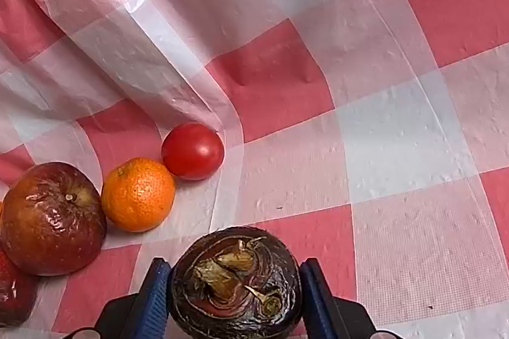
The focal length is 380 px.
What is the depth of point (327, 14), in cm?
16.3
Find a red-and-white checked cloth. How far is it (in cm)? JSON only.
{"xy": [433, 2], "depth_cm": 14.2}
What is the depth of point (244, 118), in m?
0.21
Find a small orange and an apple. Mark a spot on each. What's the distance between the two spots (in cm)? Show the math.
Small orange: pixel (139, 188), depth: about 18.7 cm
Apple: pixel (51, 219), depth: about 17.8 cm
Difference in the image plane: about 4.9 cm
Depth difference = 18.7 - 17.8 = 0.9 cm
Total distance = sqrt(difference in the image plane^2 + depth difference^2) = sqrt(4.9^2 + 0.9^2) = 5.0 cm
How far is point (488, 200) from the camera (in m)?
0.12
